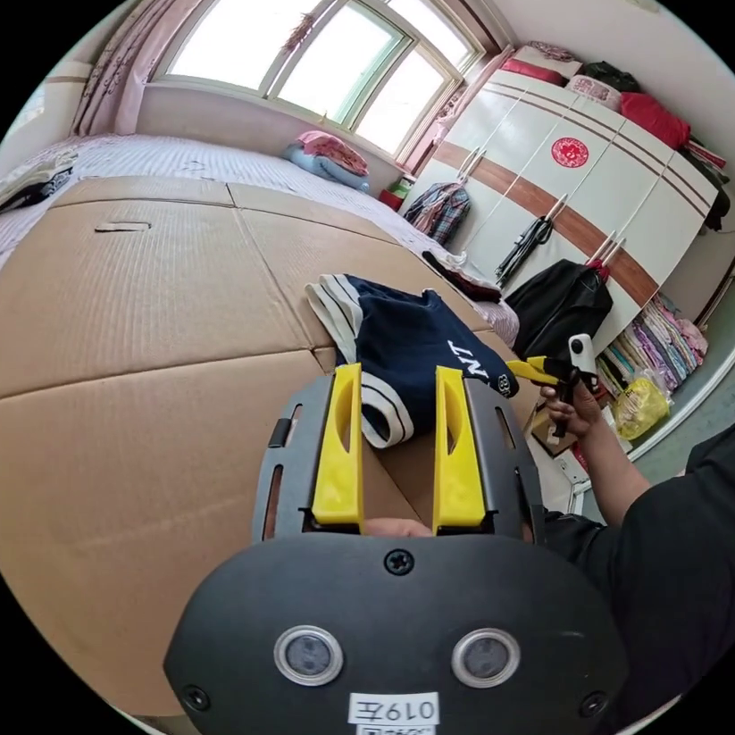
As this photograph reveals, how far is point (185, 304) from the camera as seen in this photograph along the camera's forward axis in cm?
29.6

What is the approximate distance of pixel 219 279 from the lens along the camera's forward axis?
36.5cm

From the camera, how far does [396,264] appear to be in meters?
0.863

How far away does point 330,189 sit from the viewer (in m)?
1.580

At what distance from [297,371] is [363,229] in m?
0.949

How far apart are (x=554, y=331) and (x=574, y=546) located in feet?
6.723

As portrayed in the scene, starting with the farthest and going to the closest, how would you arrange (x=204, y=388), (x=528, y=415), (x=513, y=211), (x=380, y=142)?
(x=380, y=142) → (x=513, y=211) → (x=528, y=415) → (x=204, y=388)

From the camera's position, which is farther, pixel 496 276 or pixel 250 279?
pixel 496 276

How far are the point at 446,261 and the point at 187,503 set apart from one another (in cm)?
129.8

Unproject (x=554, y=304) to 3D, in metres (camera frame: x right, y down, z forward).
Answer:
(1.596, -0.546, 1.746)

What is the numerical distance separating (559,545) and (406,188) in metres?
3.729

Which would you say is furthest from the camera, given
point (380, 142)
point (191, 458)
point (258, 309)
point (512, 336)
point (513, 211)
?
point (380, 142)

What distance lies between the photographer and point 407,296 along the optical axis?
584 mm

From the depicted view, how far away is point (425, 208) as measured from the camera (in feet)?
8.043

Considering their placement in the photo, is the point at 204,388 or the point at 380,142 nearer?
the point at 204,388

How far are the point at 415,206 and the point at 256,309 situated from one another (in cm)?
294.0

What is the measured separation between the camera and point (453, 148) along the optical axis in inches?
89.96

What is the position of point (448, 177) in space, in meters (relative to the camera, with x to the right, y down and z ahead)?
(0.925, -2.301, 2.408)

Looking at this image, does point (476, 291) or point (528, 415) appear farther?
point (476, 291)

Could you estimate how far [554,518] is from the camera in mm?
335

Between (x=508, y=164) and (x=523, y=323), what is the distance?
180.5 cm

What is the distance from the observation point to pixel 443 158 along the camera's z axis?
7.894 feet

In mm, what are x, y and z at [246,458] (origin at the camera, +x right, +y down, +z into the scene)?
(-116, 85, 215)
